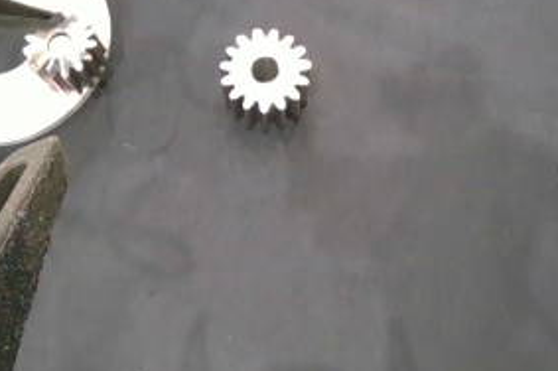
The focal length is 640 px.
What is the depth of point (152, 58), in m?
0.391
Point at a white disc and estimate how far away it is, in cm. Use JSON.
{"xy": [10, 109], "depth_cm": 38.0}
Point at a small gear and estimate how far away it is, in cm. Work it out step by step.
Position in the image: (265, 68)
Endpoints: (266, 32), (266, 129)
Span in pixels = 129 - 32 = 97 px
Actual span ~ 5.4 cm
Distance = focal length * actual span / span in pixels = 640 * 5.4 / 97 = 35.6 cm
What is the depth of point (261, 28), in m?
0.391
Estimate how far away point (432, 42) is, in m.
0.382
